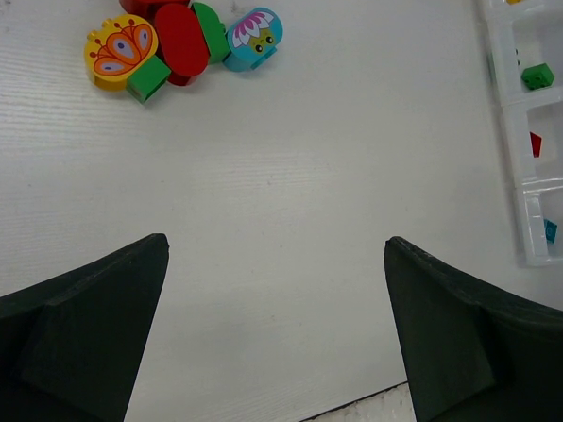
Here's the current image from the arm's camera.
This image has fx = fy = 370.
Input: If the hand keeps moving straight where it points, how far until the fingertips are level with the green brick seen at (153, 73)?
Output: 19.2 cm.
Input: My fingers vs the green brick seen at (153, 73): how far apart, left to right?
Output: Left 10.6 cm.
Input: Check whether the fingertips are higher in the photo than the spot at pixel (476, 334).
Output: Yes.
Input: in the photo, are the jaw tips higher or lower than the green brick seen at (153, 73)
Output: Lower.
